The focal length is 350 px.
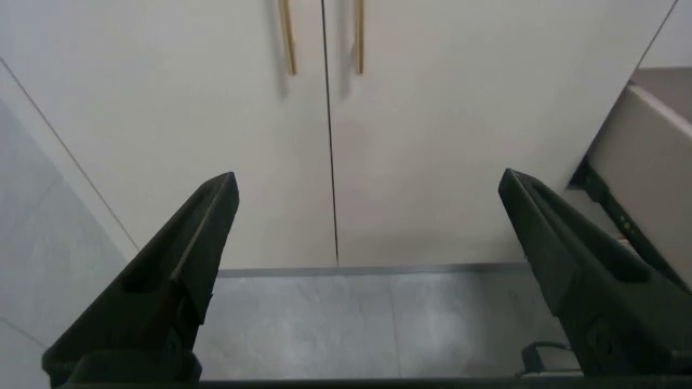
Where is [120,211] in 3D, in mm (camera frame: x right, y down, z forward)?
(-379, 24, 591)

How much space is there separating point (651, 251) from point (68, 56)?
767 millimetres

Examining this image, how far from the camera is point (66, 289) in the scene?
54.0cm

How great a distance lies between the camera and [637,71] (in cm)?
45.6

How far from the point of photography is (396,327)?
73.9 cm

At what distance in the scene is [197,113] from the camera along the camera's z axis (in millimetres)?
463

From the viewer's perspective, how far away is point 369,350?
2.325 feet

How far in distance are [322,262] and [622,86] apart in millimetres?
554

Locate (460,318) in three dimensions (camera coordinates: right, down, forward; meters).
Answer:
(0.248, 0.261, 0.751)

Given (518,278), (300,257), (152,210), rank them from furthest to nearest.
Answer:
(518,278), (300,257), (152,210)

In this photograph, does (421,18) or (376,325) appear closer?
(421,18)

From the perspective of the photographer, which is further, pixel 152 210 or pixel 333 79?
pixel 152 210

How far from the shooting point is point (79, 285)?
56.5 cm

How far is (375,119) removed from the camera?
47.8 cm

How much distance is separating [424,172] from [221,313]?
0.529 meters

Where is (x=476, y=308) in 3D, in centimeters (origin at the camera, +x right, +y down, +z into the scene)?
(28.8, 24.4, 76.6)

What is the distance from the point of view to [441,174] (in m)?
0.553

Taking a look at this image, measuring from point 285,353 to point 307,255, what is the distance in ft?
0.681

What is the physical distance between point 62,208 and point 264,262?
33.9cm

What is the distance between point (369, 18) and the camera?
383 millimetres

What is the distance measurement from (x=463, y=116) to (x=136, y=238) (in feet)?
1.961

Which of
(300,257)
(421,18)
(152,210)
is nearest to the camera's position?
(421,18)

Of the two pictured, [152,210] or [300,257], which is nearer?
[152,210]
